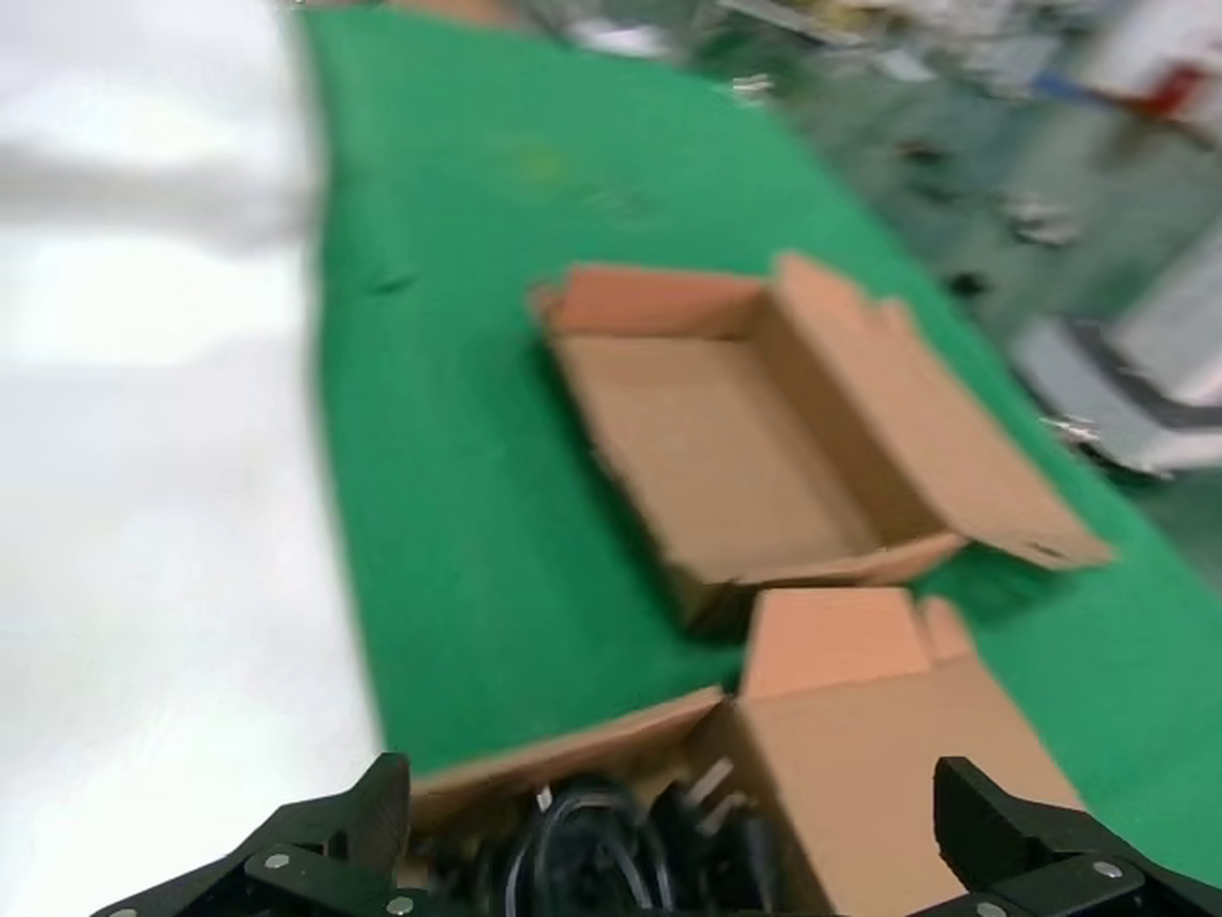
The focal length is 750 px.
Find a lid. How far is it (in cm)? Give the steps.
Position in the image: (951, 449)
Edges: (786, 254), (1053, 566)
Size in pixels = √((1053 − 786)² + (566 − 254)²) = 411 px
Actual size ≈ 31.0 cm
Distance from the camera = focal length × actual size / size in pixels = 750 × 31.0 / 411 = 56.6 cm
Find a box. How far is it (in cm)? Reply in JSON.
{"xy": [787, 438], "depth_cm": 54.8}
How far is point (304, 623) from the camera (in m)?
0.337
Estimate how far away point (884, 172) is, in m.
3.427
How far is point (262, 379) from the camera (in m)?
0.418
